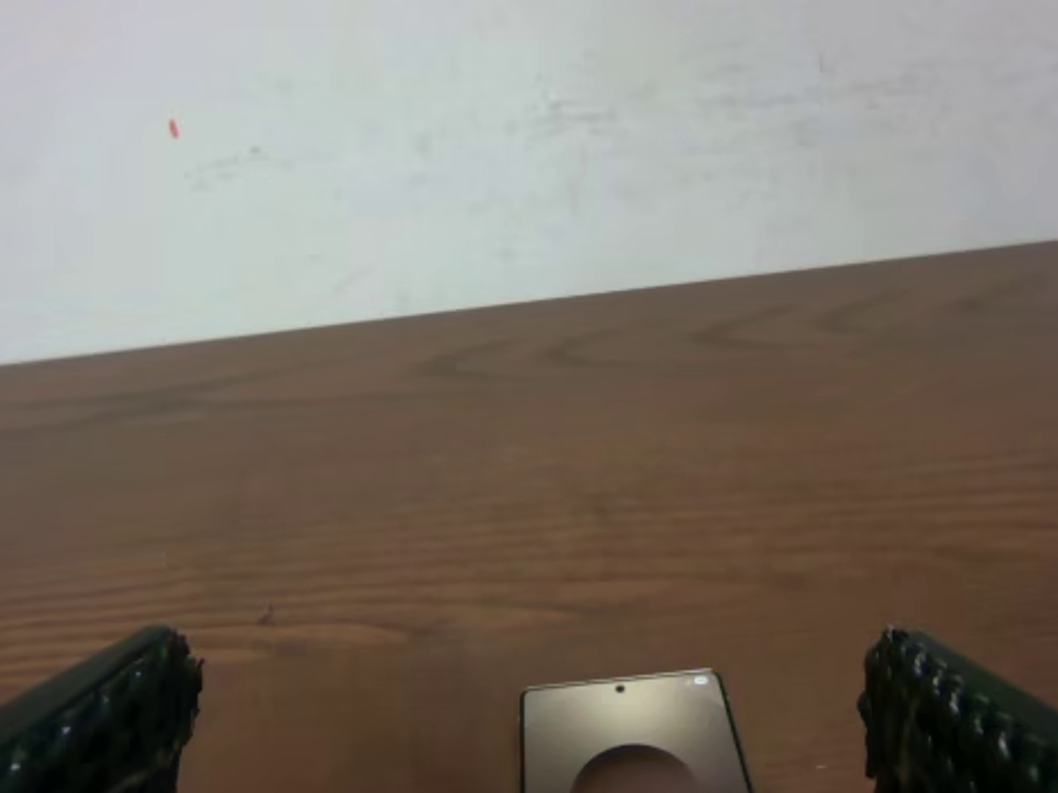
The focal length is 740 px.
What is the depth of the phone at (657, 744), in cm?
25.5
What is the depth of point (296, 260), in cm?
56.2
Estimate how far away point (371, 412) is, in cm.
47.6
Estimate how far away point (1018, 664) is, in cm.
27.6
